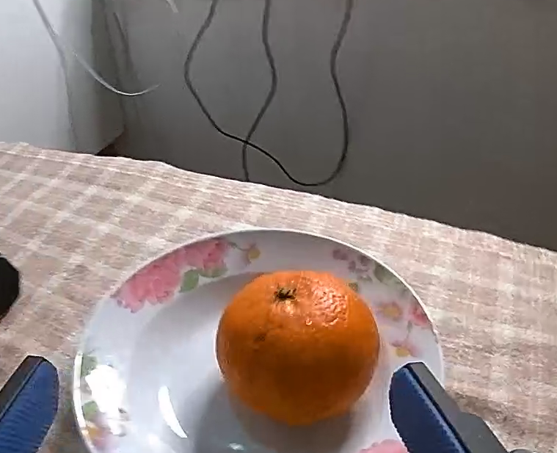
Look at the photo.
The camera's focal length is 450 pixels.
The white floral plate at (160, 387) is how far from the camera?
The camera is 21.5 cm from the white floral plate at (160, 387).
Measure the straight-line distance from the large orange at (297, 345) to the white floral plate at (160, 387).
Best guess: 8.5 cm.
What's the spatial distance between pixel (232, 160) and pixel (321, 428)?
Estimated: 54.0 cm.
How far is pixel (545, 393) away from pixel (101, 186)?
They're about 37.5 cm apart.
